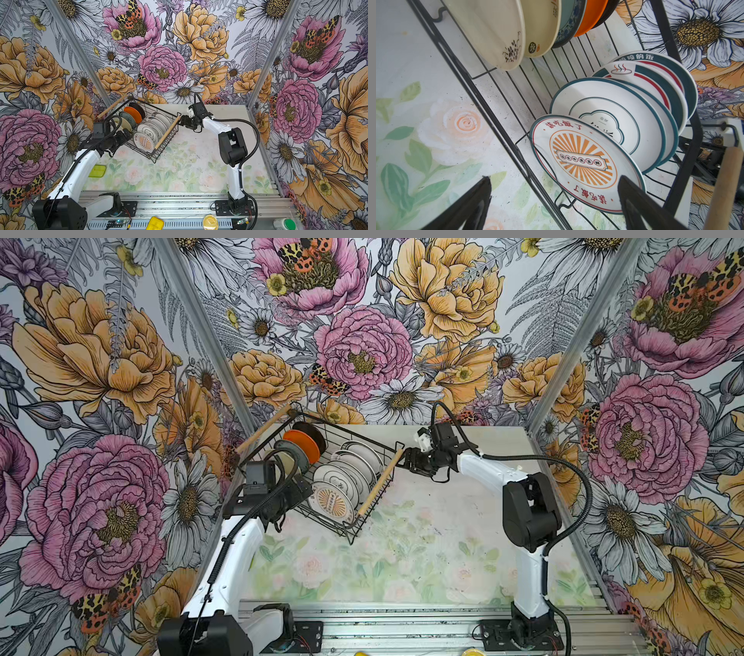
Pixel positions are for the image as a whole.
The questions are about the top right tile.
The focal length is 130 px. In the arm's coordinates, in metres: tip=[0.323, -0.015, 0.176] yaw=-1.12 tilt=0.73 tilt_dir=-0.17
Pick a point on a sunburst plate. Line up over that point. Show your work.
Sunburst plate: at (581, 159)
Going straight down, the gripper lands at: (513, 149)
Offset right in the picture: about 0.083 m
Offset up in the picture: about -0.007 m
Picture right, in the arm's axes = (cos(yaw), sin(yaw)) = (cos(-1.12), sin(-1.12)) = (0.436, -0.900)
Picture up, in the arm's axes = (-sin(yaw), cos(yaw)) = (0.900, 0.436)
Move = offset right * picture right + offset up * picture up = 0.083 * (0.436, -0.900) + (-0.007) * (0.900, 0.436) = (0.030, -0.078) m
Goal = tip + move = (0.323, -0.015) + (0.030, -0.078) = (0.353, -0.093) m
Length of the move = sqrt(0.030^2 + (-0.078)^2) = 0.084 m
Lined up before the move (within 0.02 m)? 0.084 >= 0.02, so no
